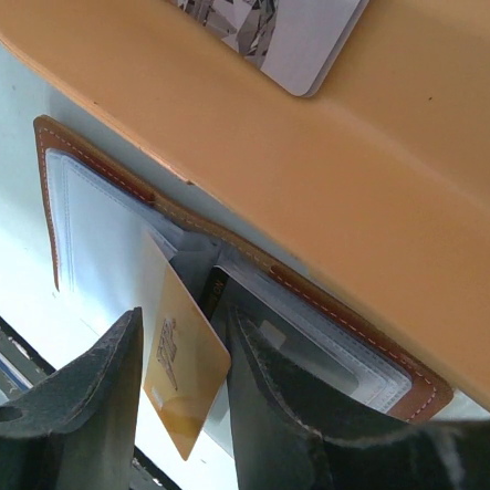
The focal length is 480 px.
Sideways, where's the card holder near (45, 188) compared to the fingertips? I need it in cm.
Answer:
Should be 5.4 cm left.
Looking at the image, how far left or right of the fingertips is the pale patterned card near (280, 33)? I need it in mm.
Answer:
Probably 20 mm right.
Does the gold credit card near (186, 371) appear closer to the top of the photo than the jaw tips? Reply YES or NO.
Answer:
NO.
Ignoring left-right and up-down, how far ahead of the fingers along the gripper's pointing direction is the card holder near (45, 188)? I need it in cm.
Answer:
5.9 cm forward.
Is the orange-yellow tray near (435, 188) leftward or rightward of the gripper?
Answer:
I'd say right.
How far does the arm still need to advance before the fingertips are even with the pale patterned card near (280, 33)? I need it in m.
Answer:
0.015 m forward.
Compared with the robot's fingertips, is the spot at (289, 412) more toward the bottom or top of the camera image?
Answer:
The spot at (289, 412) is nearer the bottom of the camera image than the robot's fingertips.
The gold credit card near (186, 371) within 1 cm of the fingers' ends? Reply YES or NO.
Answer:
NO
